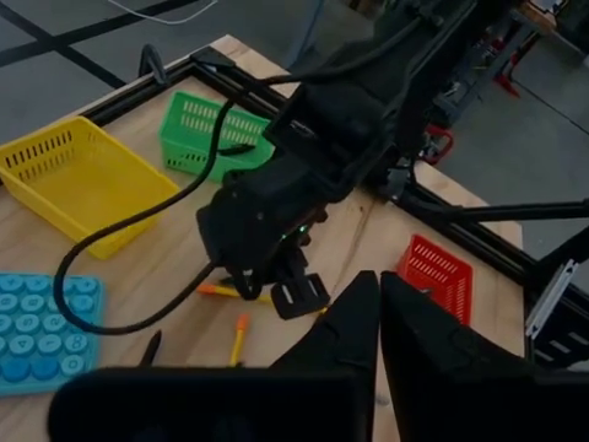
(1) Distance from the end of the fingers to the blue calculator, please. Answer in centimeters. Tell me briefly.
Solution: The blue calculator is 37.0 cm away.
